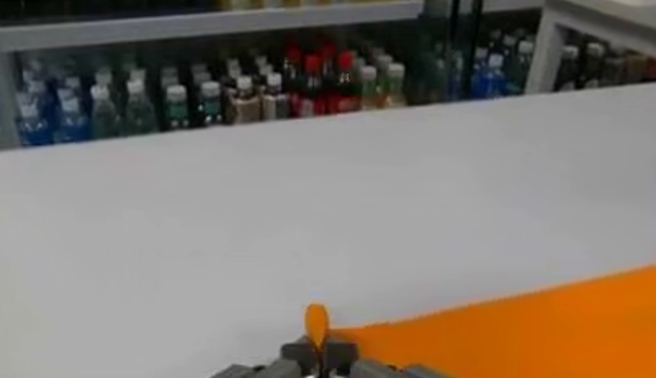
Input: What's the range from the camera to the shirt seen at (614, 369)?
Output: 237 mm
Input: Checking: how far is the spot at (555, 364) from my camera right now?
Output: 238 mm
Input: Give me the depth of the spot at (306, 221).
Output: 327 mm
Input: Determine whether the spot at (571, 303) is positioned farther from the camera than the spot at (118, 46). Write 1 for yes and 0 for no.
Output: 0
